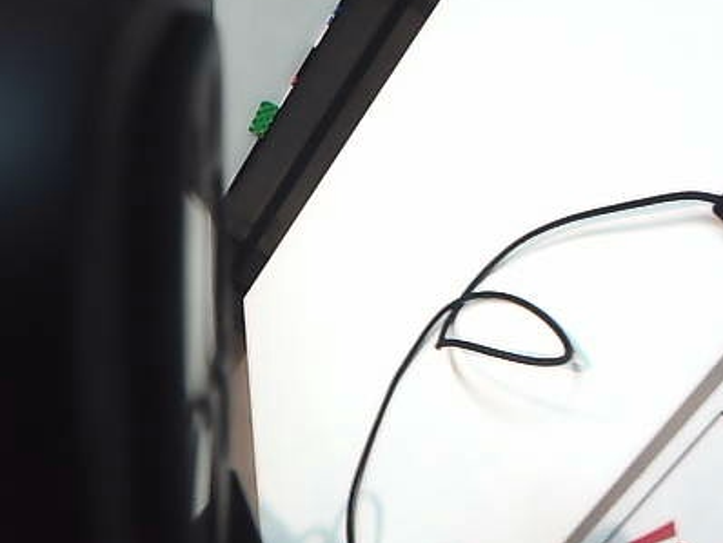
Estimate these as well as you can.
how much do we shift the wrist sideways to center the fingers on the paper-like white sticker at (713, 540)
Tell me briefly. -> Close to 13.5 cm to the right.
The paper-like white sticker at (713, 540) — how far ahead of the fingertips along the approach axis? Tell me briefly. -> The paper-like white sticker at (713, 540): 8.8 cm.
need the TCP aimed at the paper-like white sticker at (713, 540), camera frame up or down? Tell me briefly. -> Down, in the image.
